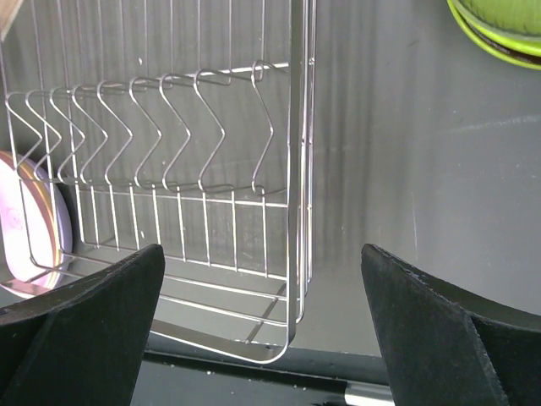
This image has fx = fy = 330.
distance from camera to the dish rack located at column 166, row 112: 34 cm
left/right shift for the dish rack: Left by 10 cm
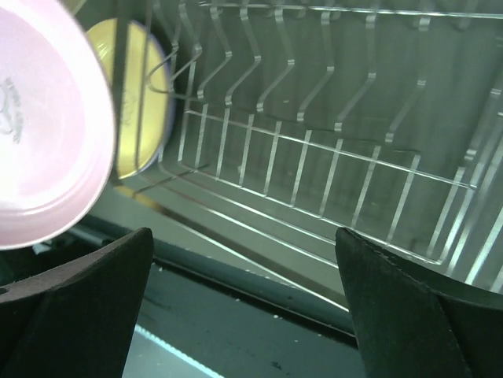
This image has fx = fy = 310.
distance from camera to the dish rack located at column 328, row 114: 29 cm
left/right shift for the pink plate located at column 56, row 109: Left by 13 cm
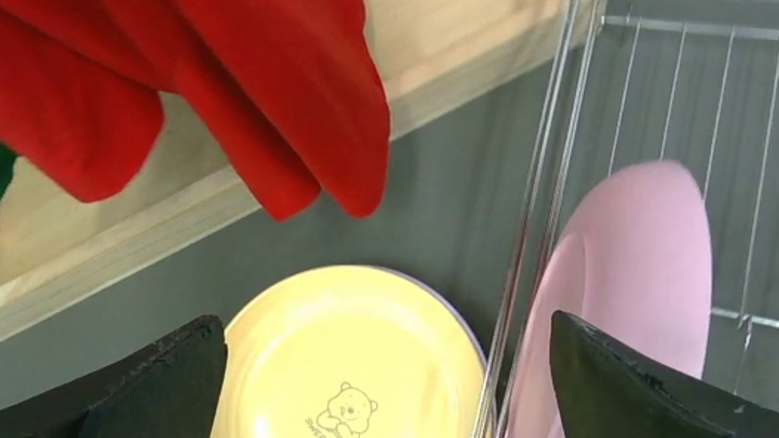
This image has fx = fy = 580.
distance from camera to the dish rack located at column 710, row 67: 41 cm
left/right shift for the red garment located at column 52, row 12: Left by 12 cm
